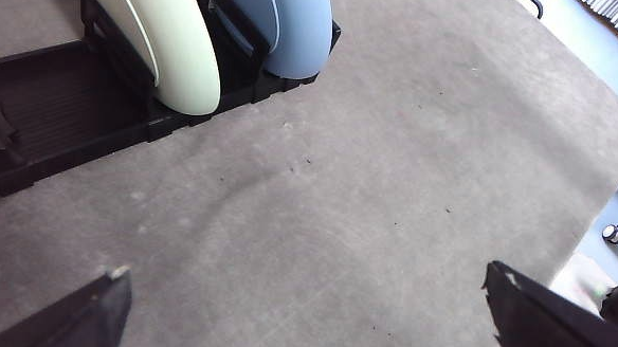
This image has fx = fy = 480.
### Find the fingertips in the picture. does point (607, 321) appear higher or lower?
lower

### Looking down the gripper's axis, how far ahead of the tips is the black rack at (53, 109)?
0.297 metres

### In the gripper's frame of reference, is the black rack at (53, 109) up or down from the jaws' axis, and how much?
down 0.030 metres

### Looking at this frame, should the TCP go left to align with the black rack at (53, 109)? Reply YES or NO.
YES

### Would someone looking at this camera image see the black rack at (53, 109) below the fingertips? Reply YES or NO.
NO

